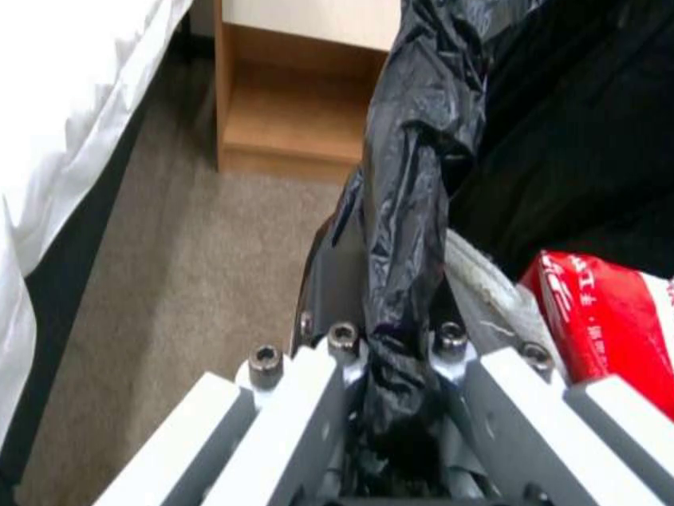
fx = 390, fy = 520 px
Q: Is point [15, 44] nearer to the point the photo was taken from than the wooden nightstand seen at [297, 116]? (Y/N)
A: Y
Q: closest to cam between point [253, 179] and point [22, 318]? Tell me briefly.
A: I'd say point [22, 318].
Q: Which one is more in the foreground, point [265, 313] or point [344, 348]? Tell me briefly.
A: Point [344, 348] is closer.
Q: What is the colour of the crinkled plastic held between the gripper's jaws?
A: Black
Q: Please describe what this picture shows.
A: A gripper holds crinkled black plastic above a carpeted floor, with a wooden piece of furniture ahead, white fabric on the left and a packaged item on the right.
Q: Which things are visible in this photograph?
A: Gripper jaws, black plastic, a red and white package, wooden furniture, white fabric, carpet
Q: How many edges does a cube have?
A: Twelve edges
